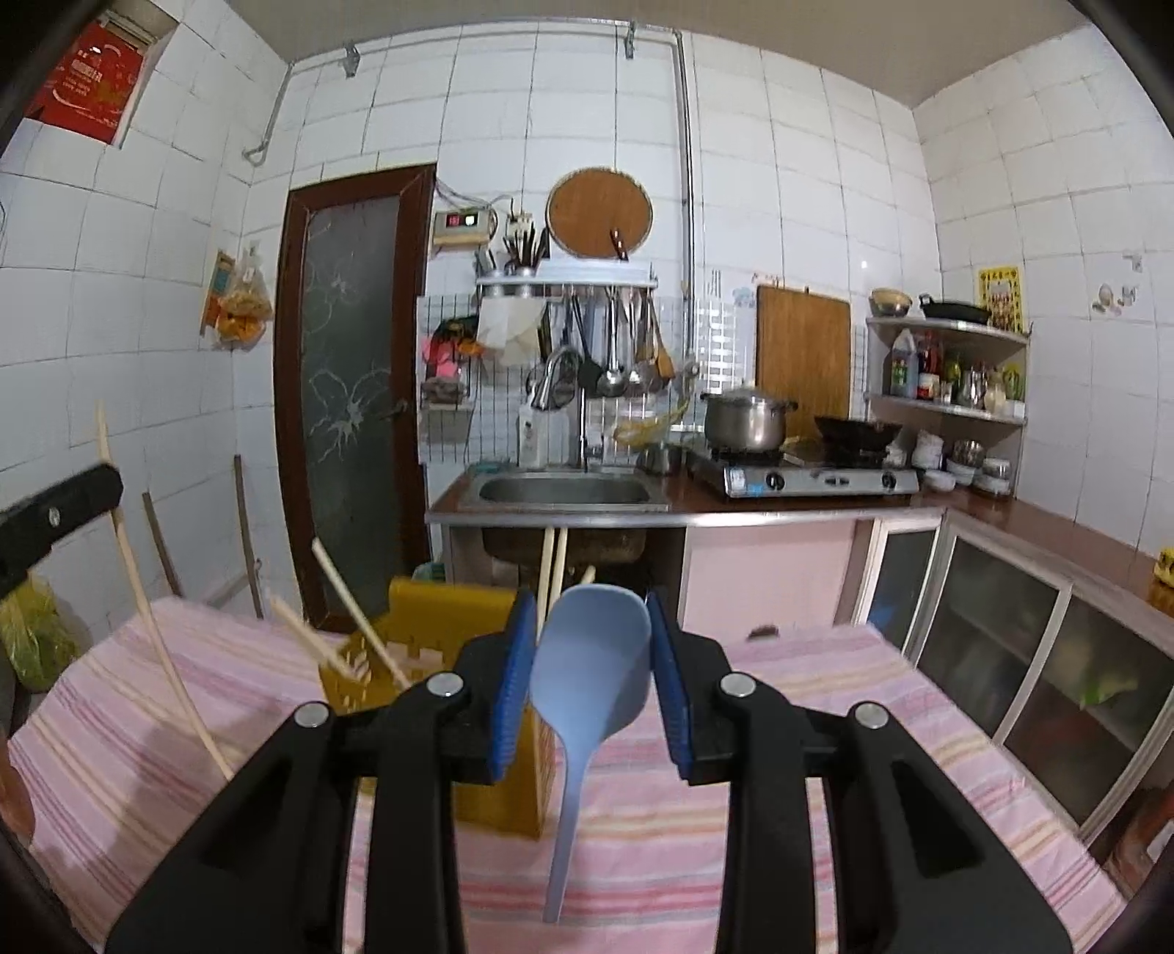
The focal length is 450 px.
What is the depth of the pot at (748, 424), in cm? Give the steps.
Real size: about 18.0 cm
Opposite edges: (749, 387), (749, 452)
Size in pixels = 452 - 387 = 65 px
Distance from the camera = focal length * real size / size in pixels = 450 * 18.0 / 65 = 124.6 cm
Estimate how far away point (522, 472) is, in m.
1.436
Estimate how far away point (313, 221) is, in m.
1.327
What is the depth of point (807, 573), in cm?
117.7
